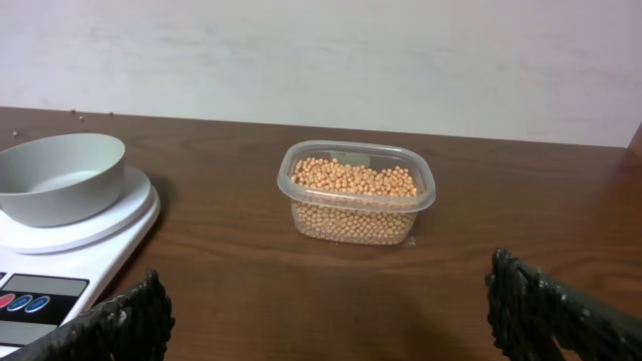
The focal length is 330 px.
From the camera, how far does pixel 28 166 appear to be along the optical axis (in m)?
0.334

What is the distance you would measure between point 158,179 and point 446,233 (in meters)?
0.375

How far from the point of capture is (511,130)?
59.6 centimetres

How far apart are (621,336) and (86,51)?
731 mm

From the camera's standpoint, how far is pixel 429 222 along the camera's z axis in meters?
0.391

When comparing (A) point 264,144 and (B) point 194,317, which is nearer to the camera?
(B) point 194,317

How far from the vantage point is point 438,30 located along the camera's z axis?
51.7 cm

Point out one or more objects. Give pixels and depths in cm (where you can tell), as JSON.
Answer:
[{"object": "white scale", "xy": [41, 286], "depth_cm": 26.3}, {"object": "pale blue-white bowl", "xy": [57, 175], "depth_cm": 35.5}, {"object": "clear plastic tub", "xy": [424, 204]}]

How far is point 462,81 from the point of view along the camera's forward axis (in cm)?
55.6

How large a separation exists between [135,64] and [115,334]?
0.620 meters

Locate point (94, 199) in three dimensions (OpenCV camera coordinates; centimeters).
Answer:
(-20.7, 1.9, 30.0)

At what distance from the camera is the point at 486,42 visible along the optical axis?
52.3 cm

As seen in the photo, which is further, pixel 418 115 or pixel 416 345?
pixel 418 115

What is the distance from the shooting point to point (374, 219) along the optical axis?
12.70 inches

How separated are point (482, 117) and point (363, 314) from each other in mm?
461

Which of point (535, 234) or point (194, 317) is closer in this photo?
point (194, 317)

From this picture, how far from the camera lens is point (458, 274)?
322mm

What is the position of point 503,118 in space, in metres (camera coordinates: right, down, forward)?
(0.335, -0.109, 0.586)
